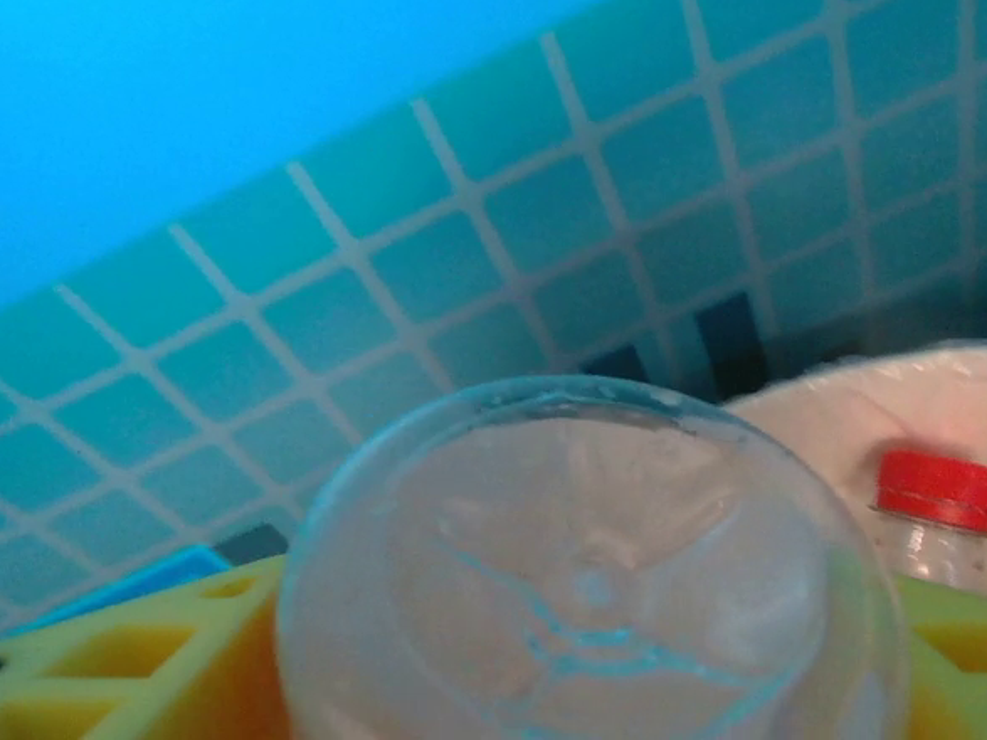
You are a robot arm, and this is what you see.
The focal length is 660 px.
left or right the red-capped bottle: right
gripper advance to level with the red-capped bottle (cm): 7
